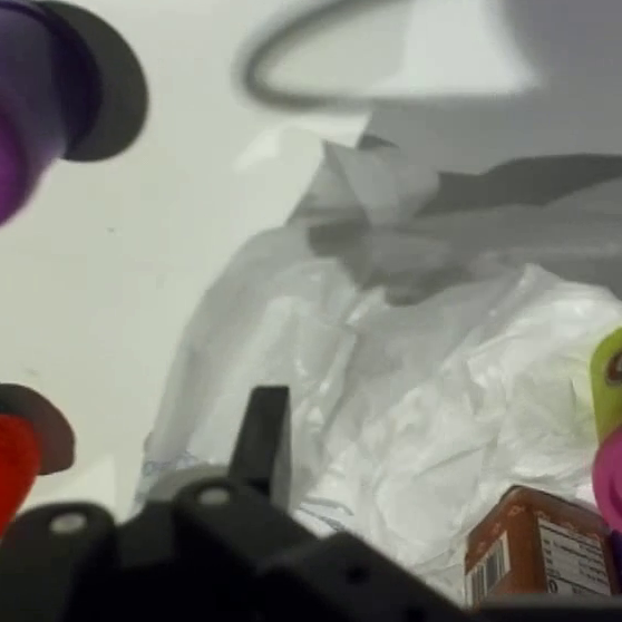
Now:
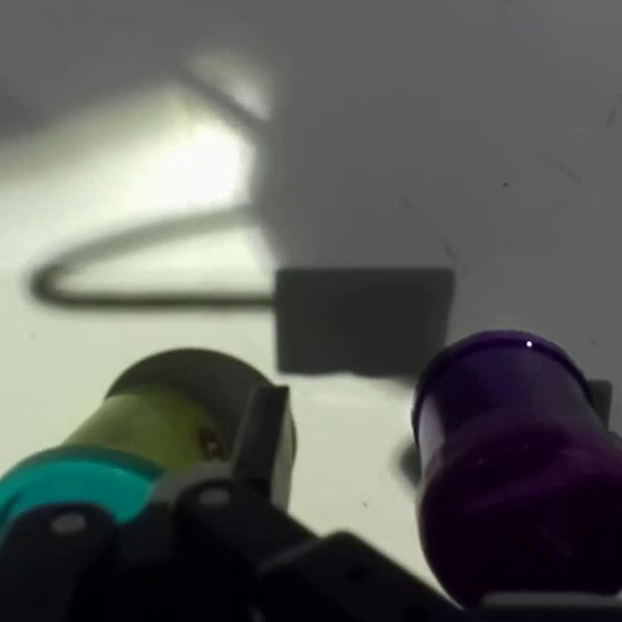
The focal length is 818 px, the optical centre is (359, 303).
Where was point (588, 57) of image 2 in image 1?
out of view
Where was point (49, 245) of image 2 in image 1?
out of view
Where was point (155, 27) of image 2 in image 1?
out of view
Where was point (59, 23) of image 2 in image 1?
out of view
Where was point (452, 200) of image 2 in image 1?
out of view
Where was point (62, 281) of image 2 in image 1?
out of view
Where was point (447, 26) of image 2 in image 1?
out of view
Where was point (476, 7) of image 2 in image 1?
out of view
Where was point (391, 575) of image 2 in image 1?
on the gripper
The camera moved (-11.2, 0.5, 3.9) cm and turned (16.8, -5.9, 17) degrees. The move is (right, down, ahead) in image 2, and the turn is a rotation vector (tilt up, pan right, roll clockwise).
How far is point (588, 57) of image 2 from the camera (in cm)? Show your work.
In image 1: out of view, so can't triangulate
Depth ≈ 18.3 cm
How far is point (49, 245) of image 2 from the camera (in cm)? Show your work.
In image 1: out of view, so can't triangulate
Depth ≈ 20.3 cm
